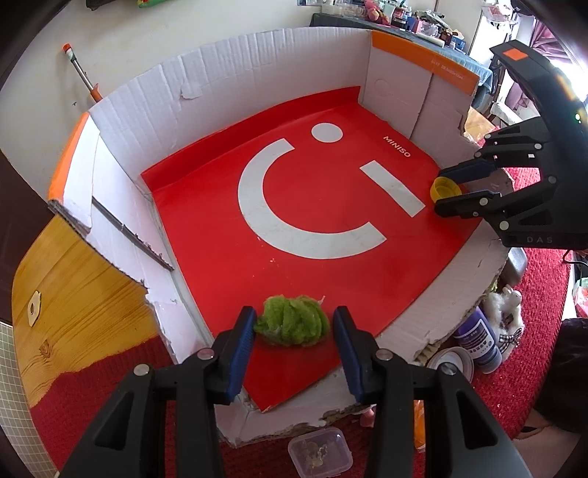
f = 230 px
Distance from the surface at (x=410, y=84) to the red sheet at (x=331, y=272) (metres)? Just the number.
0.206
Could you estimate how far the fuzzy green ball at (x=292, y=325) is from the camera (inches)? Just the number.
4.2
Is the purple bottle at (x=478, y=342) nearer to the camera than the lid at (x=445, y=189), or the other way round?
purple bottle
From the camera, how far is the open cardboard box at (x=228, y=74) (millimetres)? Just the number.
130
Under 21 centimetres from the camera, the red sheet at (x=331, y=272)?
Yes.
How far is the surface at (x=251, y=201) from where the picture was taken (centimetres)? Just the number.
16.6
